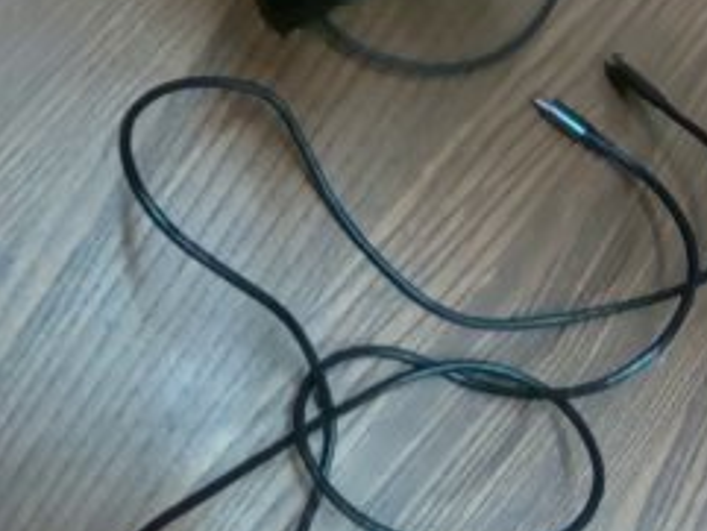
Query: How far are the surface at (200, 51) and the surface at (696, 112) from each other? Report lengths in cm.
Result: 24.4 cm
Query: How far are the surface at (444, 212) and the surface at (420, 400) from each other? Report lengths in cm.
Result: 8.7 cm
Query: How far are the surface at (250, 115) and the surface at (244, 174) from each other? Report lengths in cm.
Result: 2.8 cm
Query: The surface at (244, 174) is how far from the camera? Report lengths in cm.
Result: 43.0 cm
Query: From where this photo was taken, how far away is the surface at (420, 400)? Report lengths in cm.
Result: 42.5 cm
